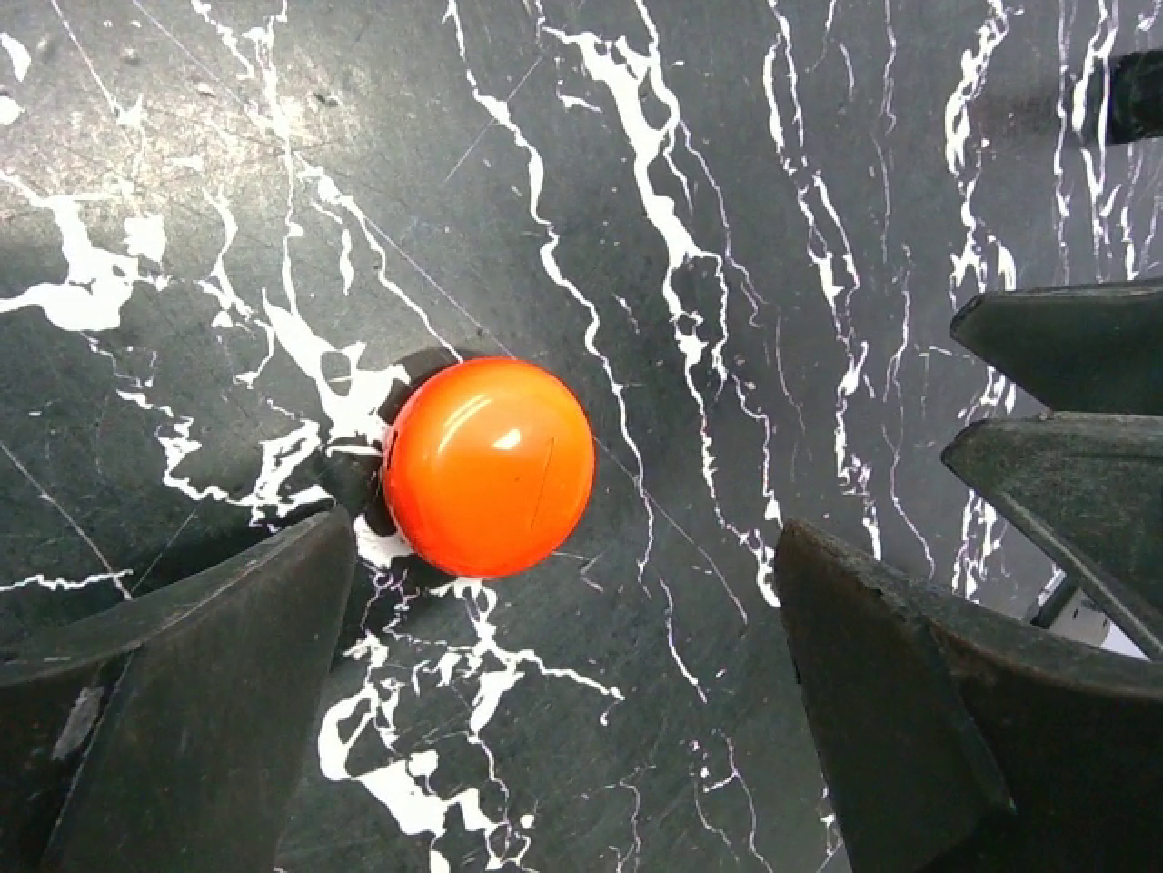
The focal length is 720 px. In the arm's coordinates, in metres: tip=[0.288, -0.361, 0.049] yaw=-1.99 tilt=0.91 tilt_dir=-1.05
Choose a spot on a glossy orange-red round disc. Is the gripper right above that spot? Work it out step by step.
Glossy orange-red round disc: at (491, 444)
Going straight down, the gripper lands at: (531, 520)
Gap right in the image ≈ -0.010 m
Gap up in the image ≈ 0.017 m
Image right, in the arm's axes = (cos(yaw), sin(yaw)) = (cos(-1.99), sin(-1.99)) = (-0.407, -0.913)
Image up, in the arm's axes = (-sin(yaw), cos(yaw)) = (0.913, -0.407)
Move = gap right × image right + gap up × image up = -0.010 × (-0.407, -0.913) + 0.017 × (0.913, -0.407) = (0.020, 0.002) m
Goal = tip + move = (0.288, -0.361) + (0.020, 0.002) = (0.308, -0.359) m
Length of the move = √(0.020² + 0.002²) = 0.02010 m
Lined up (within 0.02 m)? 0.02010 ≥ 0.02, so no
